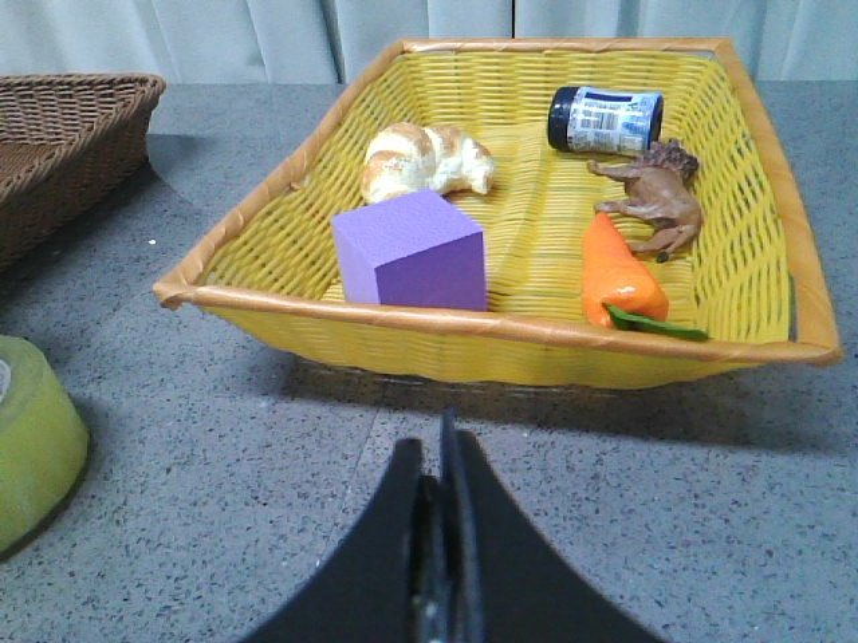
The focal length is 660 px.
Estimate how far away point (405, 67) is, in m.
0.570
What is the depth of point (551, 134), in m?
0.515
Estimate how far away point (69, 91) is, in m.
0.607
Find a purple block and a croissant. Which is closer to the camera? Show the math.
Purple block: at (409, 248), depth ≈ 31.5 cm
Croissant: at (409, 157), depth ≈ 45.3 cm
Depths: 31.5 < 45.3
Answer: purple block
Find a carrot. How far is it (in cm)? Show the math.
Pixel: (618, 280)
Edge pixels: (584, 301), (639, 260)
Apparent size = √((639 - 584)² + (301 - 260)²) = 69 px
True size ≈ 3.6 cm
Distance = focal length × true size / apparent size = 660 × 3.6 / 69 = 34.4 cm
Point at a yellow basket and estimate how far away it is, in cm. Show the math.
Pixel: (263, 271)
Edge pixels: (228, 213), (805, 213)
Apparent size = 805 - 228 = 577 px
True size ≈ 29.6 cm
Distance = focal length × true size / apparent size = 660 × 29.6 / 577 = 33.9 cm
